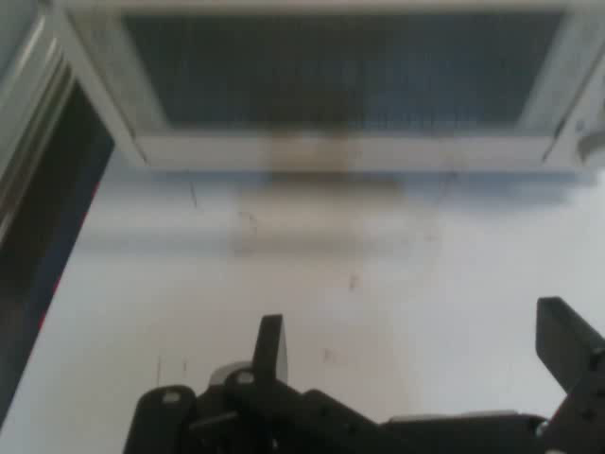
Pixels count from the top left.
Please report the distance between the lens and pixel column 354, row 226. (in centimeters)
Depth: 57.6 cm.
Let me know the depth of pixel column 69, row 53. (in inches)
Somewhere near 17.3 in.
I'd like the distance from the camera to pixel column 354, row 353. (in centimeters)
51.8 cm or so.
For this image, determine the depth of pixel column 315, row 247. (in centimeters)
I'd say 56.6 cm.
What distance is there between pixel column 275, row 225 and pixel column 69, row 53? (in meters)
I get 0.244 m.
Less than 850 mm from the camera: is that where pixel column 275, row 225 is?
Yes.
